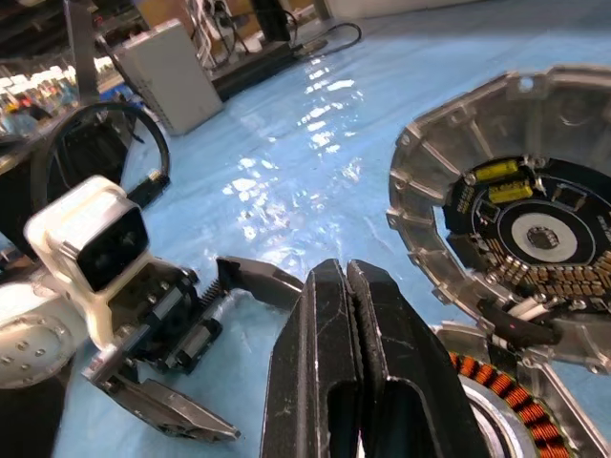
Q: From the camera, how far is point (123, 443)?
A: It's 197 mm away.
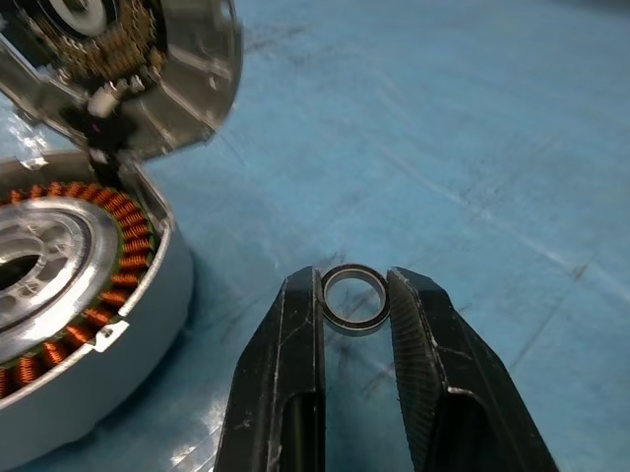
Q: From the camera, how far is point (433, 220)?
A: It's 167 mm away.
